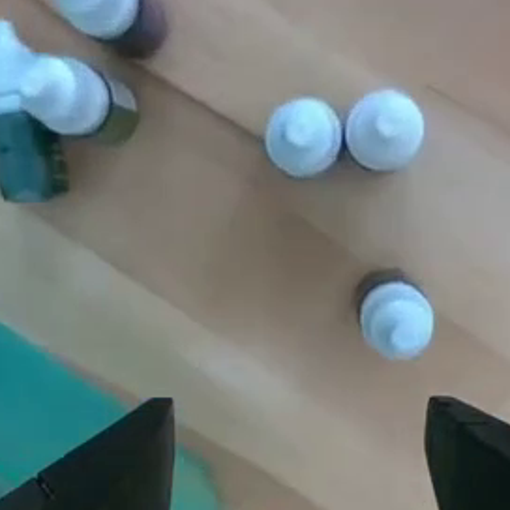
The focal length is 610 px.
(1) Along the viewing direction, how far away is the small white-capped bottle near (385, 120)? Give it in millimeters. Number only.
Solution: 129
